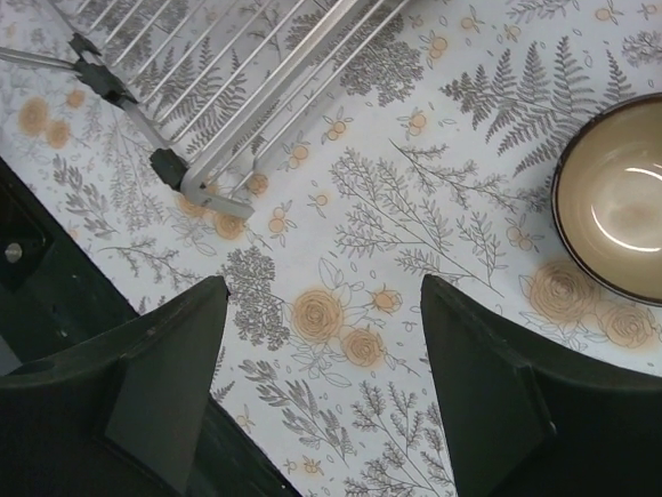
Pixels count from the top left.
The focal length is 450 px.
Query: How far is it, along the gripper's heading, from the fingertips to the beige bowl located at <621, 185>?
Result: Approx. 12.2 cm.
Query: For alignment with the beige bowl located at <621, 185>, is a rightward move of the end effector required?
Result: Yes
